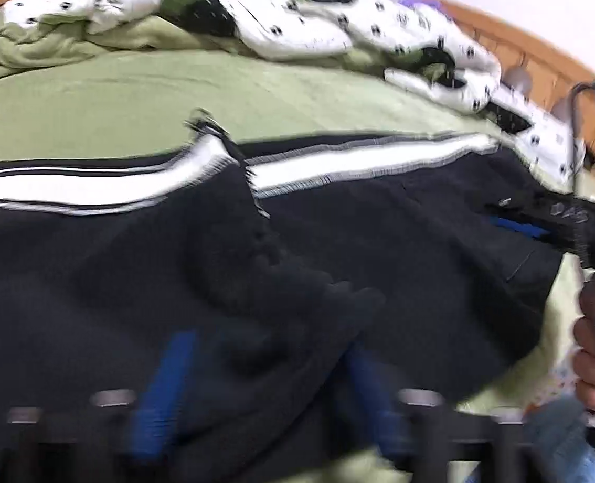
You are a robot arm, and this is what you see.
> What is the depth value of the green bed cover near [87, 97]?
0.373 m
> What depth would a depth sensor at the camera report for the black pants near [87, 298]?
0.138 m
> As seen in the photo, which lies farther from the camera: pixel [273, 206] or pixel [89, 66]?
pixel [89, 66]
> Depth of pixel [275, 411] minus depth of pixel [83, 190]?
-0.062 m
